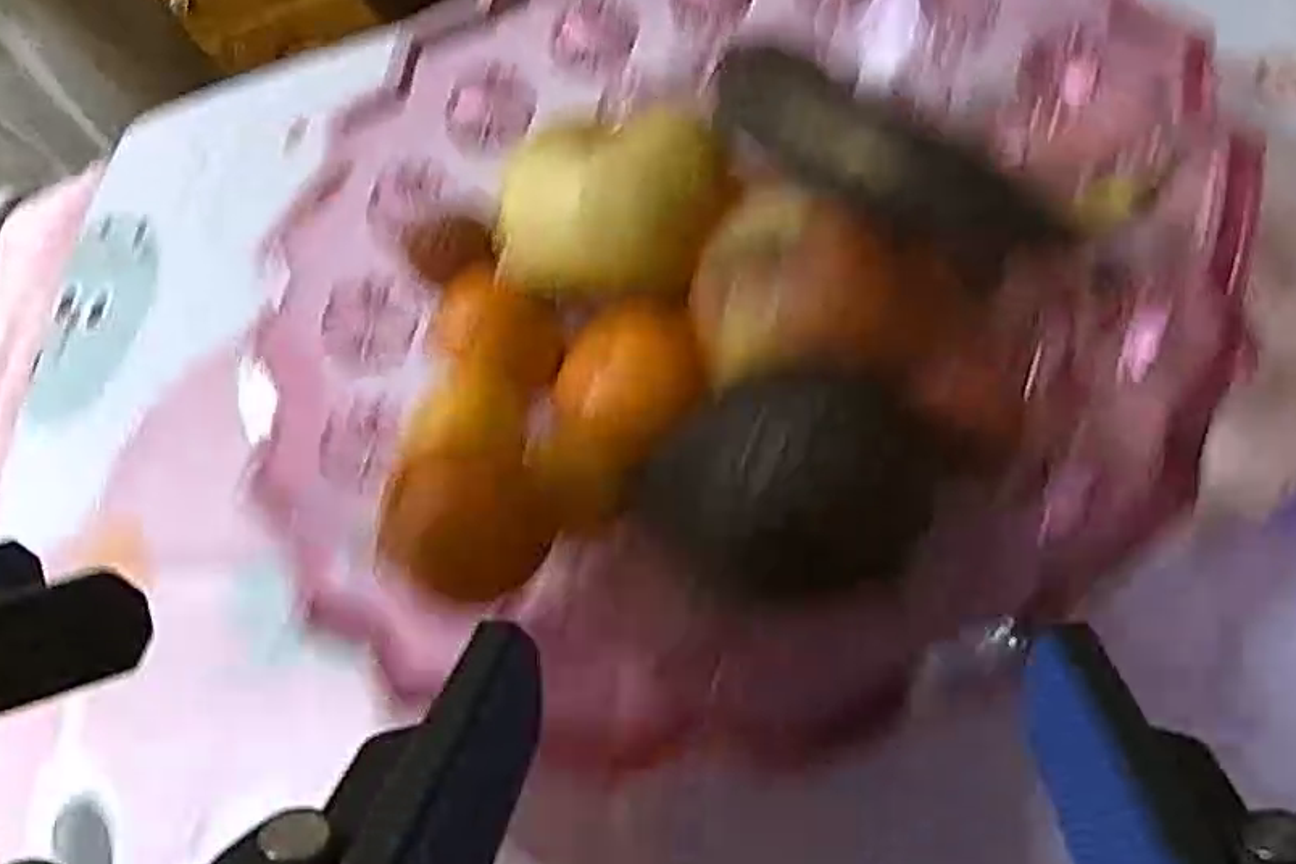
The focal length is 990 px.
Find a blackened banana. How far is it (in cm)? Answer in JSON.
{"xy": [882, 162], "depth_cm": 21.0}
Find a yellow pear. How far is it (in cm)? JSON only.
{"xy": [608, 200], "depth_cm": 25.5}
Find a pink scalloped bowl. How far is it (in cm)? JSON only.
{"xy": [1150, 47], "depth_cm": 23.6}
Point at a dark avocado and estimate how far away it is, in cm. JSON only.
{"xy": [787, 476], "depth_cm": 19.2}
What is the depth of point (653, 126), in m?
0.263
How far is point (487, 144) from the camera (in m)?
0.313
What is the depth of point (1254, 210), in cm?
20.0
